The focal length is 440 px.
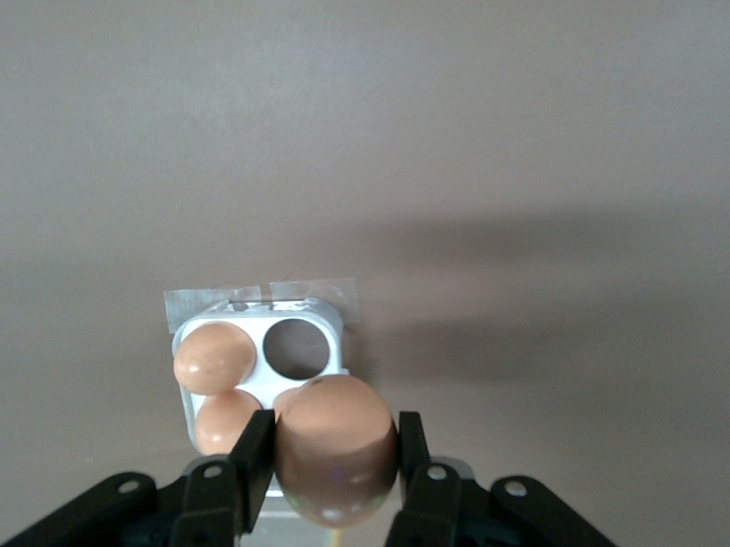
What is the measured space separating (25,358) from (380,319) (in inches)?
10.17

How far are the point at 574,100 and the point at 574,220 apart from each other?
6.9 centimetres

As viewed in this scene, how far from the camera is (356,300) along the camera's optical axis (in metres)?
0.287

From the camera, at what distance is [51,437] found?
0.331 metres

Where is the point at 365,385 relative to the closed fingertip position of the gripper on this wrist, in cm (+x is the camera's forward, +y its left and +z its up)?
(0.1, -1.0, 1.9)

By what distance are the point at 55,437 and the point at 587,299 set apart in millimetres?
394

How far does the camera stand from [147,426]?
0.323 m

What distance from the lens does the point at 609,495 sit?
12.25 inches

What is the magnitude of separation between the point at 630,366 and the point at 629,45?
0.194 metres

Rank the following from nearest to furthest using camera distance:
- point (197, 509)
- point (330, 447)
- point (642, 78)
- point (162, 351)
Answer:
point (197, 509)
point (330, 447)
point (642, 78)
point (162, 351)

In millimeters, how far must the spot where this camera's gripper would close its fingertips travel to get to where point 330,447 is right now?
25

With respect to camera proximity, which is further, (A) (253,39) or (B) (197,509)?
(A) (253,39)

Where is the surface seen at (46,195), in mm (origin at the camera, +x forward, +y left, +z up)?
(284, 209, 52)

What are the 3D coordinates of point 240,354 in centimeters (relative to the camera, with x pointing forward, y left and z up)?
(24.8, 7.2, -4.5)

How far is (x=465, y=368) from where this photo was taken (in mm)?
294

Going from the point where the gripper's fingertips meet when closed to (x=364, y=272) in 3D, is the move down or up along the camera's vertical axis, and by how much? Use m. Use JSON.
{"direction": "up", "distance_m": 0.061}

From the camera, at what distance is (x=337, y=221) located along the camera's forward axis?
275 mm

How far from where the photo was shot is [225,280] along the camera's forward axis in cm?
29.0

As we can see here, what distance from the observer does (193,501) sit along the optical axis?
105 mm

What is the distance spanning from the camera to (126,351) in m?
0.309

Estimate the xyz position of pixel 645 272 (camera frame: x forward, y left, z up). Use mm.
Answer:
(271, -171, 1)

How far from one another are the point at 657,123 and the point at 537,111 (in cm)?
6.8

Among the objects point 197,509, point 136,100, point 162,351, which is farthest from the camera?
point 162,351

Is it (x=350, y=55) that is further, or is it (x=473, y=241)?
(x=473, y=241)

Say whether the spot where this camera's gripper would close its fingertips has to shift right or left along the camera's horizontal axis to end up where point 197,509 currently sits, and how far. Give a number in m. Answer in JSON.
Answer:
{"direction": "left", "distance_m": 0.029}

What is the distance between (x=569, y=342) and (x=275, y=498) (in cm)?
23.5
